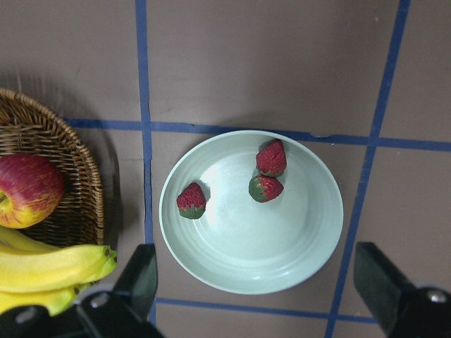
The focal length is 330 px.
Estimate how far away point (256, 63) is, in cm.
31.7
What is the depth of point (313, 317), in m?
0.43
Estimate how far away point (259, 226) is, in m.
0.38
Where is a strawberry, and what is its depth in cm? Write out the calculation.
Location: (192, 202)
Endpoints: (180, 214), (202, 193)
Size in the image = sqrt((202 - 180)^2 + (214 - 193)^2) = 30 px
True size ≈ 3.2 cm
Depth = focal length * true size / size in the image = 330 * 3.2 / 30 = 35.2 cm
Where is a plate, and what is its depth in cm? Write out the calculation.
Location: (248, 246)
Endpoints: (159, 212), (342, 212)
Size in the image = 342 - 159 = 183 px
True size ≈ 19.4 cm
Depth = focal length * true size / size in the image = 330 * 19.4 / 183 = 35.0 cm
